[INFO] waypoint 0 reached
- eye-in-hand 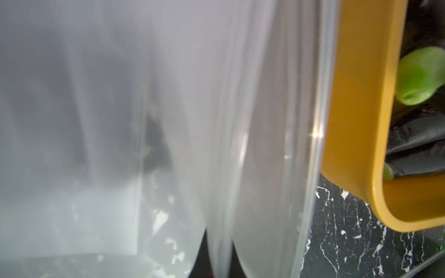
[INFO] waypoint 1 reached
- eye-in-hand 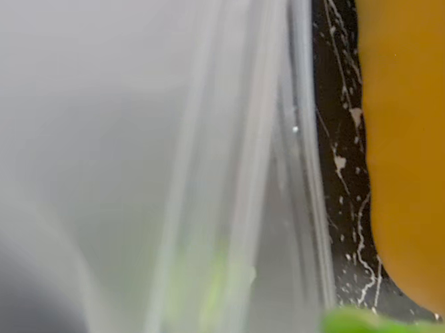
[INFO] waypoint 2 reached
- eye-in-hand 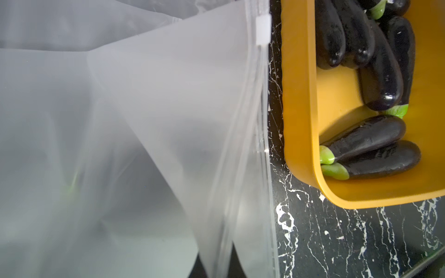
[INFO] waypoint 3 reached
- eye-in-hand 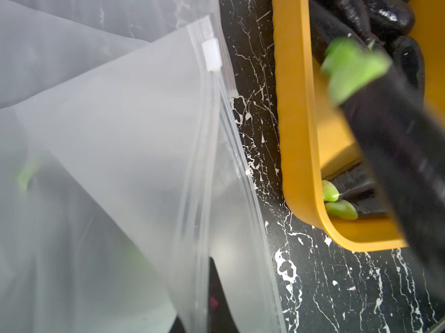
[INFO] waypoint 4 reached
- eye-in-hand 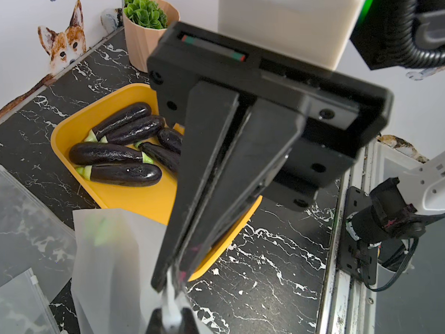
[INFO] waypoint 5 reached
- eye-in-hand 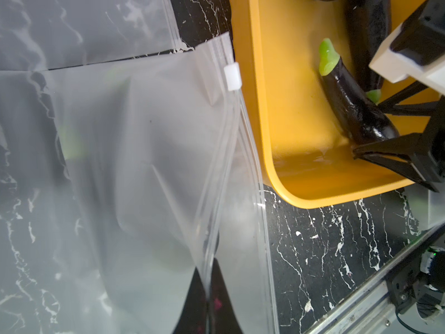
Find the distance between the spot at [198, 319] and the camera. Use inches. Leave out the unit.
2.4
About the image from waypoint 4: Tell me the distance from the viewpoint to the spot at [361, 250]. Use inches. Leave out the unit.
21.3
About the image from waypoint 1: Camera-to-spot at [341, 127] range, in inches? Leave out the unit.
8.1
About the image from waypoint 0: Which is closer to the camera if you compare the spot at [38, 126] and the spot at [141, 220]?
spot at [38, 126]
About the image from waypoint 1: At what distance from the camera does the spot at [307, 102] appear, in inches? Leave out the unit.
7.8
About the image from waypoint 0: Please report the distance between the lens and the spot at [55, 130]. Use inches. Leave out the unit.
4.4
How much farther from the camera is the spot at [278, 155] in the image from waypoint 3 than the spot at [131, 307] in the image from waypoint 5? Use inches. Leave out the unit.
2.1
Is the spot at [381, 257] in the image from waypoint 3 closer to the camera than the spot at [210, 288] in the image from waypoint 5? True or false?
false
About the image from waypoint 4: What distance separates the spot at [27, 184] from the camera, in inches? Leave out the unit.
15.5
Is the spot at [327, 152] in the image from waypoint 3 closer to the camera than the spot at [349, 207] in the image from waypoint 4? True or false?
true
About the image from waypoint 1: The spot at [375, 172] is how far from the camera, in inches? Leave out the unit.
7.5
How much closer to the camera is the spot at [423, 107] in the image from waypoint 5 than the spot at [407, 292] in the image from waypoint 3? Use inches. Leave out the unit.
3.8
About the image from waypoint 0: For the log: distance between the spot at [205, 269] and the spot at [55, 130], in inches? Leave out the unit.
5.3
